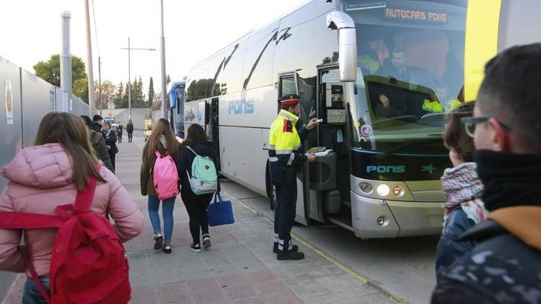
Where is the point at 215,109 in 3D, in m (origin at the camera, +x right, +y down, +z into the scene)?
(-1.52, -1.18, 12.42)

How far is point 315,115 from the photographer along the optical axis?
6611 millimetres

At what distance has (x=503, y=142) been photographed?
1.10 metres

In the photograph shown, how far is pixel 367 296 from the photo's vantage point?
4649 mm

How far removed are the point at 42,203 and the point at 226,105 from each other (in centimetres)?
871

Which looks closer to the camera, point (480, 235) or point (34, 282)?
point (480, 235)

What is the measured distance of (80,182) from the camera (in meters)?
2.54

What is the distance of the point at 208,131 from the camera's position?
12.9m

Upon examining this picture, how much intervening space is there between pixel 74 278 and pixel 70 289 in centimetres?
6

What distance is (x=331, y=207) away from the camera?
20.3 feet

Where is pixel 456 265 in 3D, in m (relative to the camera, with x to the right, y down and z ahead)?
(0.43, 0.26, 1.03)

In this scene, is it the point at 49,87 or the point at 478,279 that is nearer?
the point at 478,279

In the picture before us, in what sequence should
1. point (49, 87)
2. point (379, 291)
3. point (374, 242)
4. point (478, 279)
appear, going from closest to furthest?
point (478, 279)
point (379, 291)
point (374, 242)
point (49, 87)

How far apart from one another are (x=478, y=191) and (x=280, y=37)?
6.60 meters

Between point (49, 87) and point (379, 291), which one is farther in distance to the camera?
point (49, 87)

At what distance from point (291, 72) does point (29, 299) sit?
543 cm

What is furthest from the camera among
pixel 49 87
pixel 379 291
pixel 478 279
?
pixel 49 87

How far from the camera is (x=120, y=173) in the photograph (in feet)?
50.5

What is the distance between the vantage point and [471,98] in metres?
2.94

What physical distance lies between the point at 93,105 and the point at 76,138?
14355 mm

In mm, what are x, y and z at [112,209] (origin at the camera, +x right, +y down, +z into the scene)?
(-954, 349, 2715)

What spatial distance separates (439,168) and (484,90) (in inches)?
181

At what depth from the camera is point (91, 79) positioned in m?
16.1
